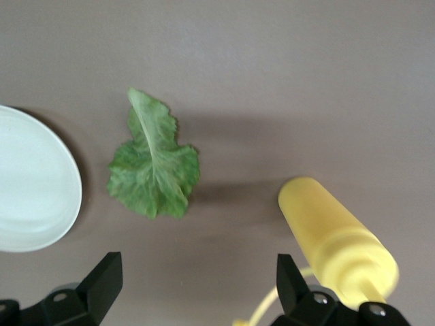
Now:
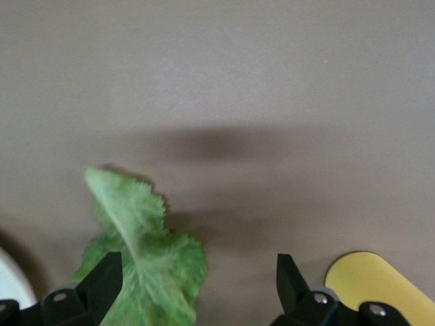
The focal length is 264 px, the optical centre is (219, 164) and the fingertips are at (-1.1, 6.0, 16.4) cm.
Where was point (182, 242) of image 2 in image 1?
[185, 150]
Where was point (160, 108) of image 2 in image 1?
[181, 55]
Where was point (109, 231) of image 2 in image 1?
[135, 137]
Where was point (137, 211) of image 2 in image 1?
[158, 124]
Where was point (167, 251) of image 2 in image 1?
[174, 154]
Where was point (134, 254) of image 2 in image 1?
[152, 153]
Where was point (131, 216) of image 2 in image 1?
[153, 126]
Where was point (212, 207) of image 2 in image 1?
[208, 131]
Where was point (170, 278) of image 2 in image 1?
[173, 177]
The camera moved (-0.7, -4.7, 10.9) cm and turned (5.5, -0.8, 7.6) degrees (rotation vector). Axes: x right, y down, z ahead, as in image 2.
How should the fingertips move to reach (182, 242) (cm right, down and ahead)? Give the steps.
In image 1: (185, 150)
Lens distortion: small
With the camera's turn undone = (185, 150) rotated by (-5.5, 0.8, -7.6) degrees = (189, 180)
Parallax in y = 180 - 242 = -62 px
Pixels from centre = 180 - 164 = 16 px
Depth = (focal length * move down - pixels from centre * move ahead) / parallax = (264 * (-4.7) - 16 * 10.9) / (-62) = (-1240.8 - 174.4) / (-62) = -1415.2 / (-62) = 22.8 cm
Right of the camera = (x - centre x) * depth / focal length = (182 - 219) * 22.8 / 264 = -3.2 cm
Down from the camera = (y - centre y) * depth / focal length = (242 - 164) * 22.8 / 264 = 6.7 cm
Offset = (right, down, depth) - fingertips = (-3.2, 6.7, 22.8) - (-1.1, 6.0, 16.4) = (-2.1, 0.7, 6.4) cm
Between the fingers? no
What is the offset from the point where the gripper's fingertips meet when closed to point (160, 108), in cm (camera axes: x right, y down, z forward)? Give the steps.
In image 1: (181, 55)
Lens distortion: small, but there's too little parallax to triangulate reliably
Estimated depth ~ 22.0 cm
Right of the camera = (x - centre x) * depth / focal length = (160 - 219) * 22.0 / 264 = -4.9 cm
Down from the camera = (y - centre y) * depth / focal length = (108 - 164) * 22.0 / 264 = -4.7 cm
Offset = (right, down, depth) - fingertips = (-4.9, -4.7, 22.0) - (-1.1, 6.0, 16.4) = (-3.8, -10.7, 5.6) cm
Between the fingers? no
